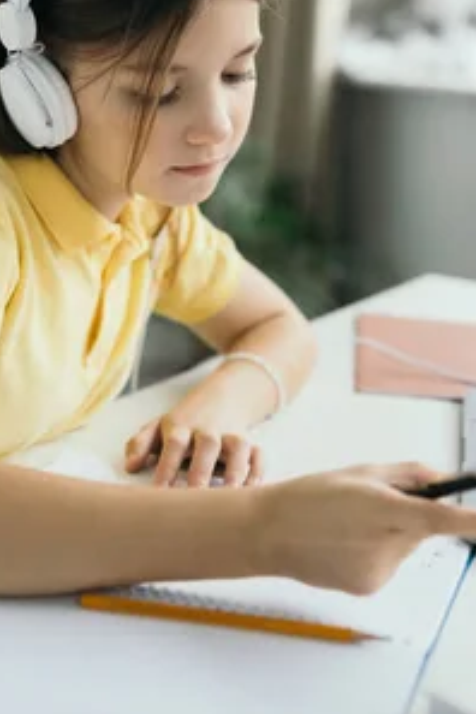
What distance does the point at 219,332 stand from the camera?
1.27 meters

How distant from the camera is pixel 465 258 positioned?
8.69 feet

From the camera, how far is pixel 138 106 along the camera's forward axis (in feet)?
3.00

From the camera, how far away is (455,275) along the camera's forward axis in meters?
2.67

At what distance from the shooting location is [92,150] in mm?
976

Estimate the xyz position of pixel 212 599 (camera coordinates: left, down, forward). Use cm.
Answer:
(1, 13, 70)

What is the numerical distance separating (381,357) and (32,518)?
58 cm

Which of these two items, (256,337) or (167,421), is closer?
(167,421)

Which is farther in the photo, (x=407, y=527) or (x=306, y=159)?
(x=306, y=159)

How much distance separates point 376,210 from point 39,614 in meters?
2.25

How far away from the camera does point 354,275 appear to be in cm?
291

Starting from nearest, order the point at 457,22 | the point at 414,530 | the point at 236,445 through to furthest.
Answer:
the point at 414,530 < the point at 236,445 < the point at 457,22

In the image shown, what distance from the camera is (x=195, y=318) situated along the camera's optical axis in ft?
4.15

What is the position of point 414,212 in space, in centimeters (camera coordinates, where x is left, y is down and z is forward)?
(-39, -32, 275)

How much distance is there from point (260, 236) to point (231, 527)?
2031 millimetres

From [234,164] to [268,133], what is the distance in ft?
0.52

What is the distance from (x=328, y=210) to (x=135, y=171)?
6.27ft

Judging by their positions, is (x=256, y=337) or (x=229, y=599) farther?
(x=256, y=337)

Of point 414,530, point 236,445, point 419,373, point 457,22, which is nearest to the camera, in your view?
point 414,530

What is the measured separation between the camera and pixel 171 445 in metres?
0.91

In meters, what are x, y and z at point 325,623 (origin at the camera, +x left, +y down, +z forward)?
(-0.05, 0.14, 0.68)

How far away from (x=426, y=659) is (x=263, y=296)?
65 centimetres

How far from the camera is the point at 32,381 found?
99cm
